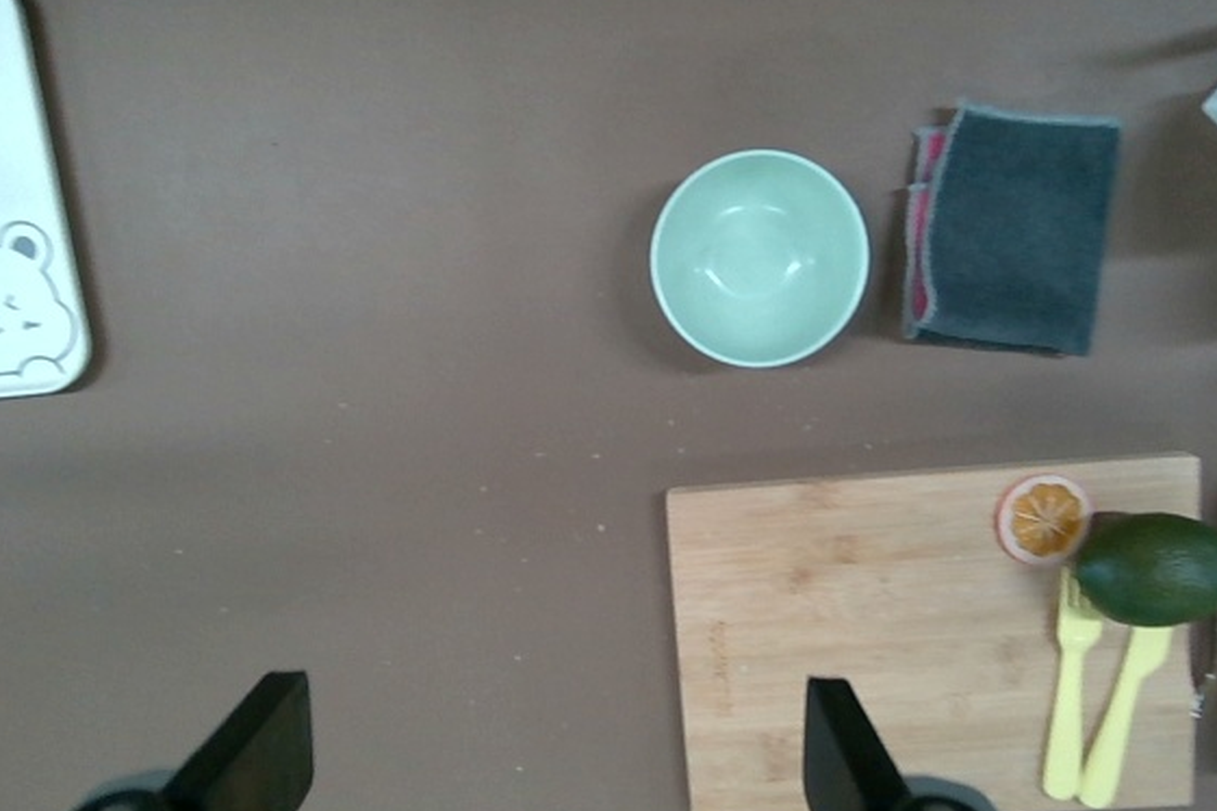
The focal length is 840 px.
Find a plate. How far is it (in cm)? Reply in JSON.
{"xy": [5, 332], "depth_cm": 54.7}
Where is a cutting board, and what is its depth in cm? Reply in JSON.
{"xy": [873, 582], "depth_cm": 53.0}
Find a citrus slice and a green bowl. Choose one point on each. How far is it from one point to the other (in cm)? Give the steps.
Citrus slice: at (1042, 512), depth ≈ 51.3 cm
Green bowl: at (758, 252), depth ≈ 50.3 cm
Gap in the image plane ≈ 23.7 cm
Depth gap = 51.3 - 50.3 = 1.0 cm
Straight-line distance = √(gap in the image plane² + depth gap²) = √(23.7² + 1.0²) = 23.7 cm
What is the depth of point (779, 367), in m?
0.526
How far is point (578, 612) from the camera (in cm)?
55.9
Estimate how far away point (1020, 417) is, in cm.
52.2
